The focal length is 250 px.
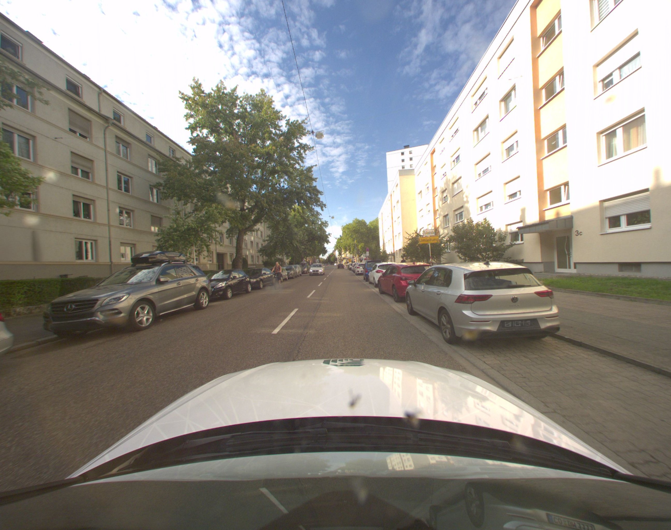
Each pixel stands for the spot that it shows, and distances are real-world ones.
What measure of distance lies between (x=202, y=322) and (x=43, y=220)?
58.2ft

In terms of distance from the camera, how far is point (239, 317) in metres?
7.45

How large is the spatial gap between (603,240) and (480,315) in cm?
1077

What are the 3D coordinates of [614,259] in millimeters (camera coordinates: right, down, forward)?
(10857, -153, 9937)

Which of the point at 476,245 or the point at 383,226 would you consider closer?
the point at 476,245

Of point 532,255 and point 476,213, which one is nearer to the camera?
point 532,255

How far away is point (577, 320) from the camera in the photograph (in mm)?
5264

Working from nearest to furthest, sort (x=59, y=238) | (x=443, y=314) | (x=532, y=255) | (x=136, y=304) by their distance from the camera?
(x=443, y=314)
(x=136, y=304)
(x=532, y=255)
(x=59, y=238)

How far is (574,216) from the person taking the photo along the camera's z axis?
11.6m

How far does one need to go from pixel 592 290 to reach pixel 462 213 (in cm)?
1848

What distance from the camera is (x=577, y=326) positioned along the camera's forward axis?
16.0 feet

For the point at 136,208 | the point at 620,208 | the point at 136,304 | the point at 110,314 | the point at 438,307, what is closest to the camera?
the point at 438,307

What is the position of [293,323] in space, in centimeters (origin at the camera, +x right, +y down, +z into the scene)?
(-124, 156, 666)

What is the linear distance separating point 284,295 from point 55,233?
54.2ft

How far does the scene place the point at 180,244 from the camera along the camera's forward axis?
16.8 metres

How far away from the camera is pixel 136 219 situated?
2307cm

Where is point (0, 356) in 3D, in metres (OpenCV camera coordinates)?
(-5.21, 1.40, 3.85)

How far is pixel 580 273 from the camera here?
11092 mm

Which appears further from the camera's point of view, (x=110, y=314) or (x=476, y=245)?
(x=476, y=245)

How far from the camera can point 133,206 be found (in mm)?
22745

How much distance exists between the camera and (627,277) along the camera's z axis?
8762mm

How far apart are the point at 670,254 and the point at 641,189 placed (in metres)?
2.46

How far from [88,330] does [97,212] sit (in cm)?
1956
